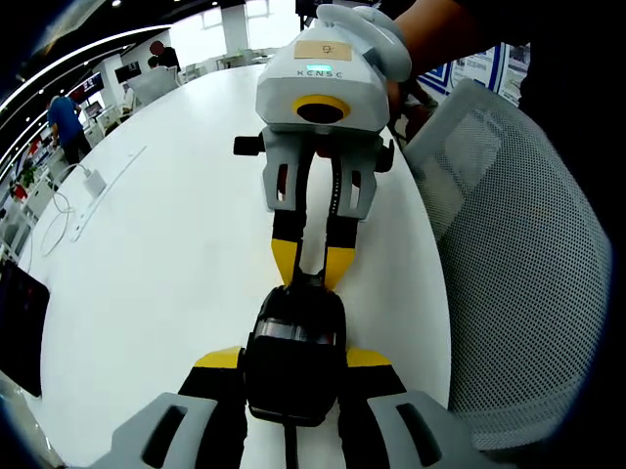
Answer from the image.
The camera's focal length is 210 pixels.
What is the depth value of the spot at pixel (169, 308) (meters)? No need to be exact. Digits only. 0.17
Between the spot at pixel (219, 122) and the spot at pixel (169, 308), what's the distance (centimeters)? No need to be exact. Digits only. 42
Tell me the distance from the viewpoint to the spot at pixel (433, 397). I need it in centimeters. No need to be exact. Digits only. 12
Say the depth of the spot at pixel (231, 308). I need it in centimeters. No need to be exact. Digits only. 17
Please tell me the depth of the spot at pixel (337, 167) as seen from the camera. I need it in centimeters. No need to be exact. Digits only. 14
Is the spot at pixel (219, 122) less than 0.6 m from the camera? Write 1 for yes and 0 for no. 1
